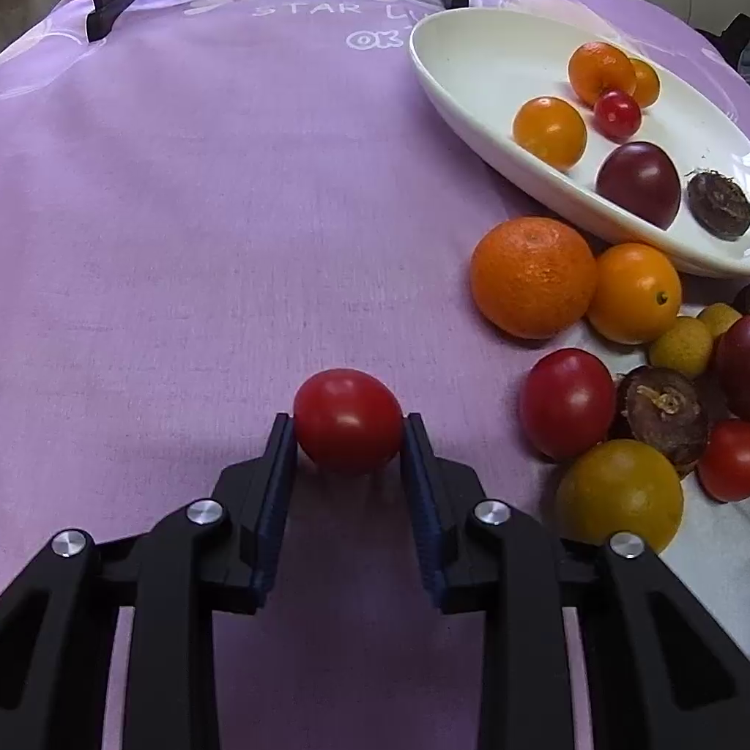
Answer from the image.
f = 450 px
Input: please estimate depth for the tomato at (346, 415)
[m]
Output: 0.108 m.
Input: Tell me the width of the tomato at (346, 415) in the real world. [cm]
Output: 2.7 cm.
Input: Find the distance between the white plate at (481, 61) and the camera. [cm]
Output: 25.0 cm.
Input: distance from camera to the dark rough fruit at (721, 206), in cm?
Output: 16.8 cm.
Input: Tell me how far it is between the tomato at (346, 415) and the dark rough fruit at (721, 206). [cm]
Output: 21.9 cm.
